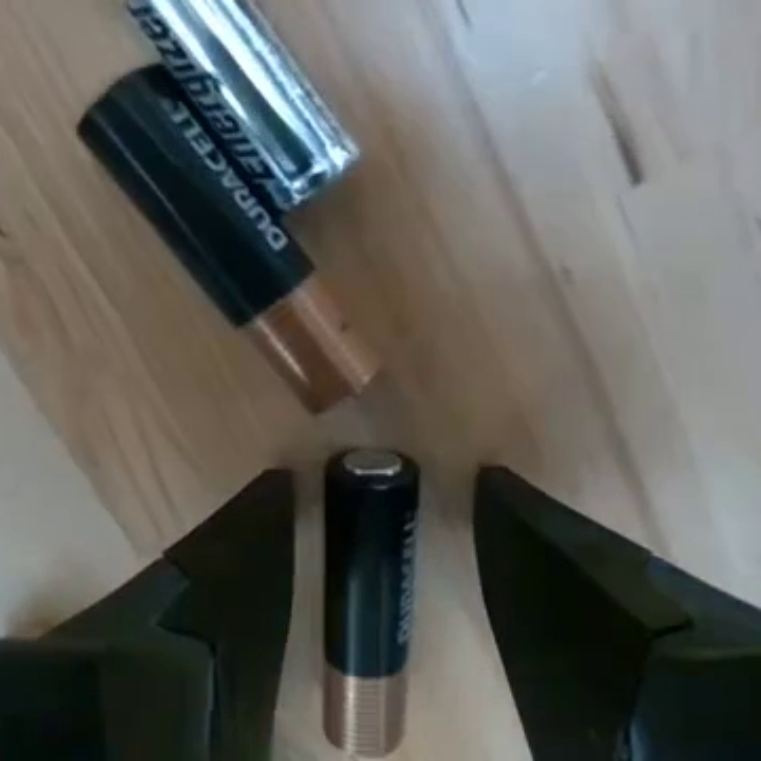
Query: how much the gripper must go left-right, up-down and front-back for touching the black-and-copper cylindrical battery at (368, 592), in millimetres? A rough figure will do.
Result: left by 3mm, then down by 3mm, then back by 19mm
